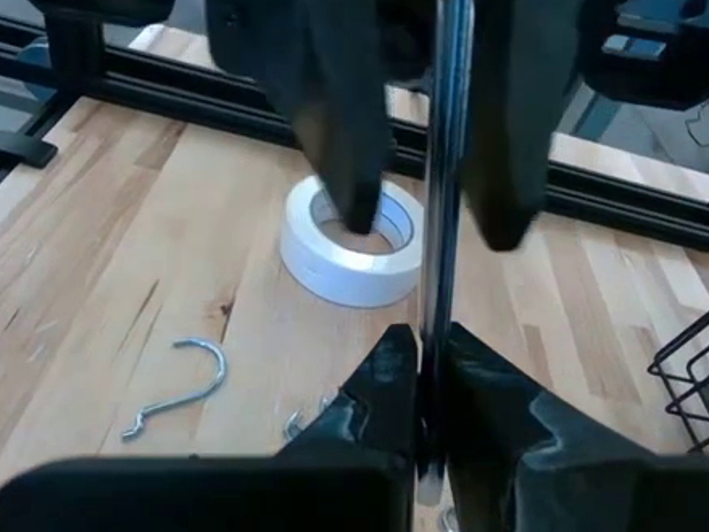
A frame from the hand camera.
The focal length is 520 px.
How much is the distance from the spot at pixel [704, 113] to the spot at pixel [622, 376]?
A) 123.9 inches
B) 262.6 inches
A
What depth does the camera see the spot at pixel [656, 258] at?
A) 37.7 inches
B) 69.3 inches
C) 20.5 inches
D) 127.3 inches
C
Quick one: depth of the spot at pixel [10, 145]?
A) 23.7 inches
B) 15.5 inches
B
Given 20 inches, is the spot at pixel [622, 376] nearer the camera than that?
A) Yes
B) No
A
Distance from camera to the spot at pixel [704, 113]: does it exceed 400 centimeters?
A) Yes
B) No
B
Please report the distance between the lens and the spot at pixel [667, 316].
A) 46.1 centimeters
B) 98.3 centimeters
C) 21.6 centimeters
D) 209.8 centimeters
A
